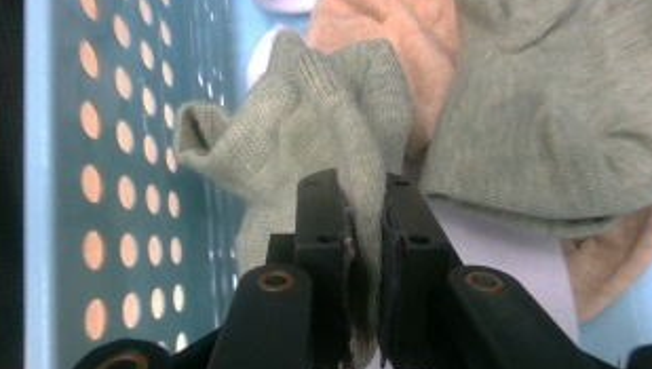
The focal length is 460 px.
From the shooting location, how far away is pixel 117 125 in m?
0.117

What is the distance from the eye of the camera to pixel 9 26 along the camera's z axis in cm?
20.2

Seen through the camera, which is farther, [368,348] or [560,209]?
[560,209]

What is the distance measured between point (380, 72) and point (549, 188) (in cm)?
5.4

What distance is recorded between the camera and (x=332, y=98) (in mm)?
101

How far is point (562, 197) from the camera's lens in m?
0.123

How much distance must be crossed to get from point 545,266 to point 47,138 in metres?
0.140

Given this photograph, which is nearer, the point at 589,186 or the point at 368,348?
the point at 368,348

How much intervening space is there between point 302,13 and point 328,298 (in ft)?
0.415

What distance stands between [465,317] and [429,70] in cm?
10.2

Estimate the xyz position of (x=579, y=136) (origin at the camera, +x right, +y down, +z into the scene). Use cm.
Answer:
(6.9, -1.3, 12.7)

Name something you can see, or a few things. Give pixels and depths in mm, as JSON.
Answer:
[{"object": "peach sock", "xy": [368, 1], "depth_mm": 158}]

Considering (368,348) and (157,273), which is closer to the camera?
(368,348)

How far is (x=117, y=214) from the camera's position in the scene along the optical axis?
11.2 centimetres

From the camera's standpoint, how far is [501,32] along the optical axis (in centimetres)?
12.8

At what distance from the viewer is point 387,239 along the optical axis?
0.085m

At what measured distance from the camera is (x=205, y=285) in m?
0.159

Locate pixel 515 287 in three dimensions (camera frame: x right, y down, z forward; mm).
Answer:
(29, 16, 71)
